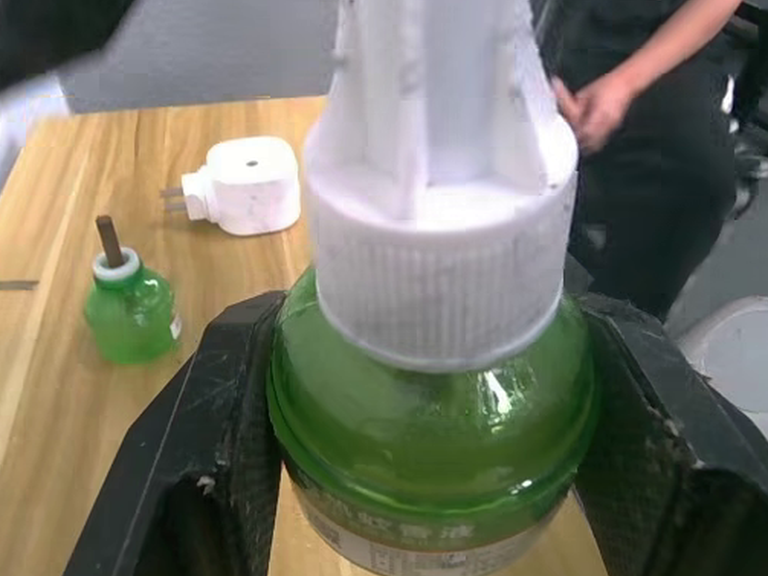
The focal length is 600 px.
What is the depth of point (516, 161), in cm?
5.6
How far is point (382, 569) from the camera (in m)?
0.073
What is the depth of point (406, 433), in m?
0.063
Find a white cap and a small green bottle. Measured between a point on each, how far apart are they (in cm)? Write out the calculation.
White cap: pixel (440, 155), depth ≈ 5.5 cm
Small green bottle: pixel (129, 310), depth ≈ 27.5 cm
Gap across the image ≈ 12.1 cm
Depth gap = 27.5 - 5.5 = 22.0 cm
Total distance = √(gap across the image² + depth gap²) = √(12.1² + 22.0²) = 25.1 cm
